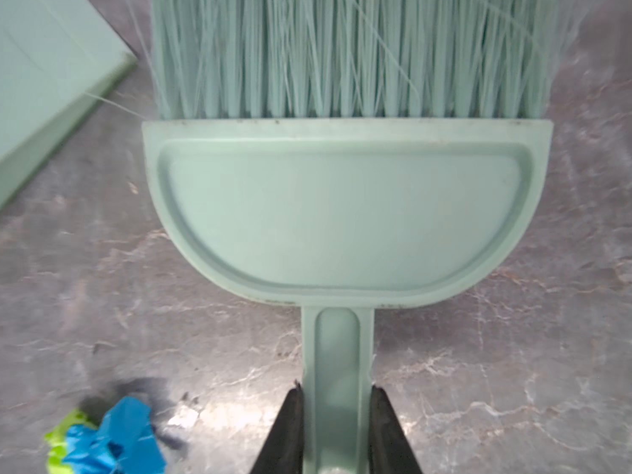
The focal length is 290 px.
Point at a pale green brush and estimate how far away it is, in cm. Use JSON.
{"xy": [347, 162], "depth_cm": 8.7}
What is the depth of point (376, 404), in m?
0.085
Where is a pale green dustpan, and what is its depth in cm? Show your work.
Location: (339, 217)
Edges: (347, 119), (351, 472)
Apparent span = √((351 − 347)² + (472 − 119)²) = 353 px
True span ≈ 10.6 cm
Distance = focal length × true span / apparent span = 290 × 10.6 / 353 = 8.7 cm
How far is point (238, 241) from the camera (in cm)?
9.2
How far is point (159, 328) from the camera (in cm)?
13.5
